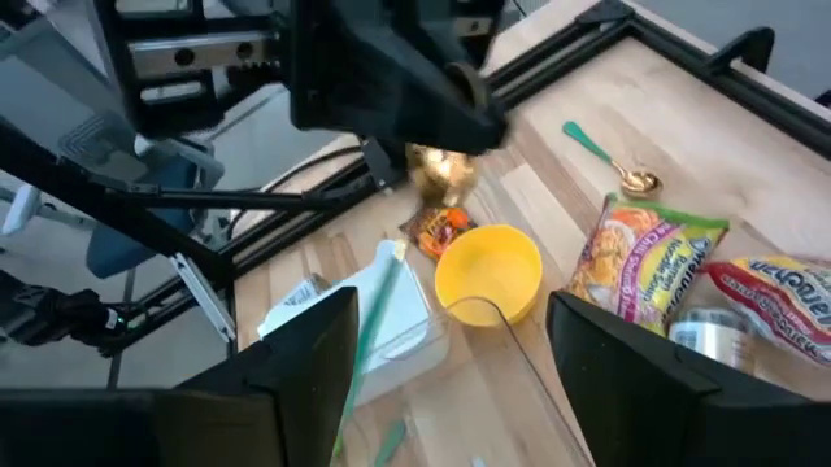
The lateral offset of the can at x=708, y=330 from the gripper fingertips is 22 centimeters to the right.
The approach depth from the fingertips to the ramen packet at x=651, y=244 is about 28 centimeters.
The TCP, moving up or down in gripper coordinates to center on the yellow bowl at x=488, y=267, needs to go 15 centimeters down.
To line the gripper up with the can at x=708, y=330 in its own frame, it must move 13 centimeters down.
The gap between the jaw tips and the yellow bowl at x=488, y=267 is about 39 centimeters.
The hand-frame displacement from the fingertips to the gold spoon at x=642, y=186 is 24 centimeters to the right, 6 centimeters down and 36 centimeters forward.
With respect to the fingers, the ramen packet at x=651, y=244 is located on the right.
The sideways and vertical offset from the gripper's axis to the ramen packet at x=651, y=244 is 21 centimeters to the right and 9 centimeters down.
